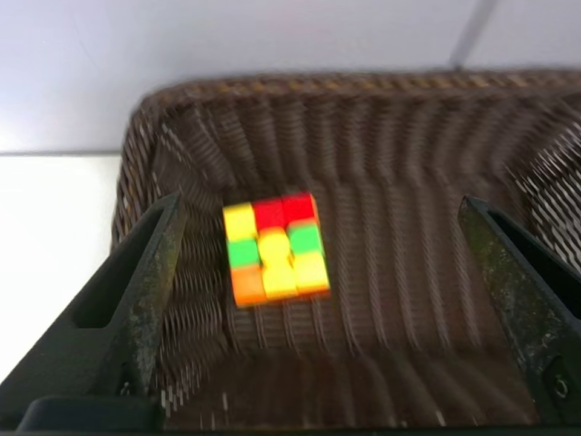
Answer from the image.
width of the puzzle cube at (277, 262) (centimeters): 5.6
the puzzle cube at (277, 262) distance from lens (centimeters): 23.0
